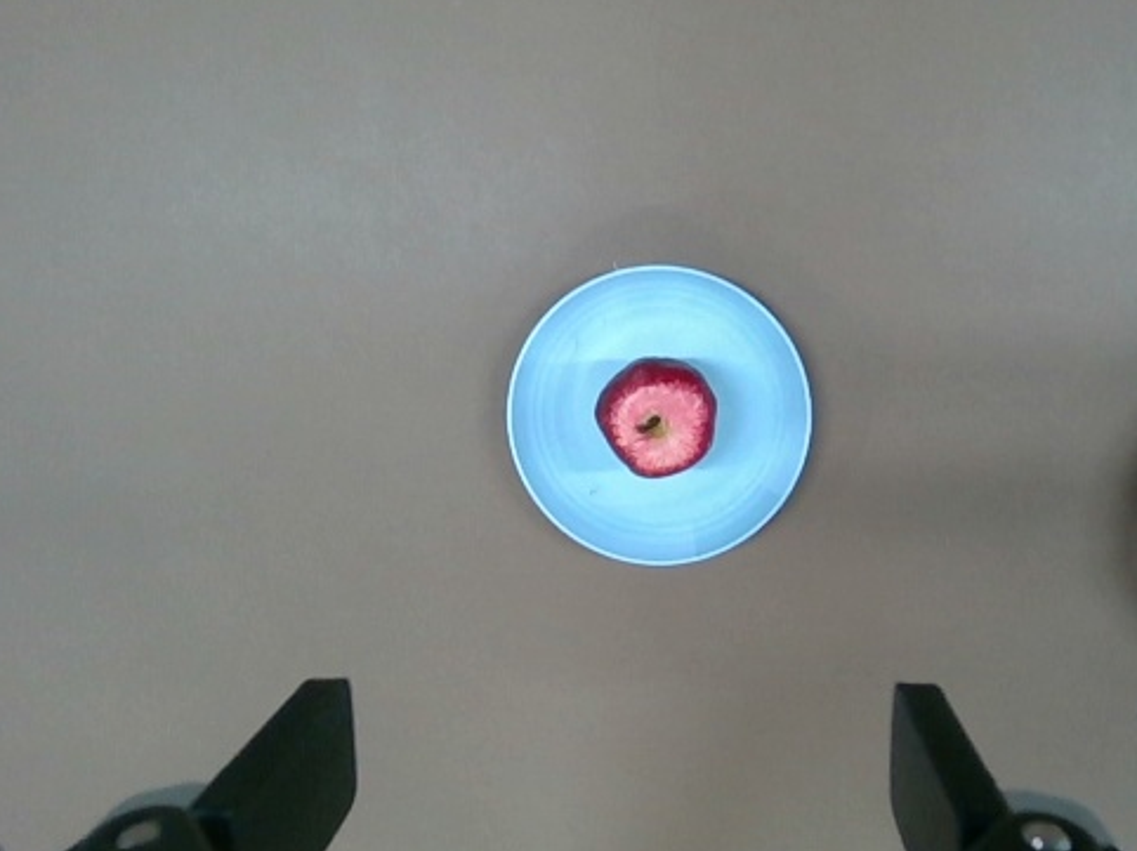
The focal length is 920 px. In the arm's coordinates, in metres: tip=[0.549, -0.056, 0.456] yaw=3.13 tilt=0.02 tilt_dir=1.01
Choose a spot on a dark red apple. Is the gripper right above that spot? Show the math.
Dark red apple: at (654, 411)
Going straight down, the gripper lands at: (668, 432)
Offset right in the picture ≈ -0.008 m
Offset up in the picture ≈ 0.013 m
Picture right, in the arm's axes = (cos(yaw), sin(yaw)) = (cos(3.13), sin(3.13)) = (-1.000, 0.012)
Picture up, in the arm's axes = (-sin(yaw), cos(yaw)) = (-0.012, -1.000)
Move = offset right × picture right + offset up × picture up = -0.008 × (-1.000, 0.012) + 0.013 × (-0.012, -1.000) = (0.008, -0.013) m
Goal = tip + move = (0.549, -0.056) + (0.008, -0.013) = (0.557, -0.069) m
Distance to move = √(0.008² + (-0.013)²) = 0.015 m
Lined up (within 0.02 m)? 0.015 < 0.02, so yes
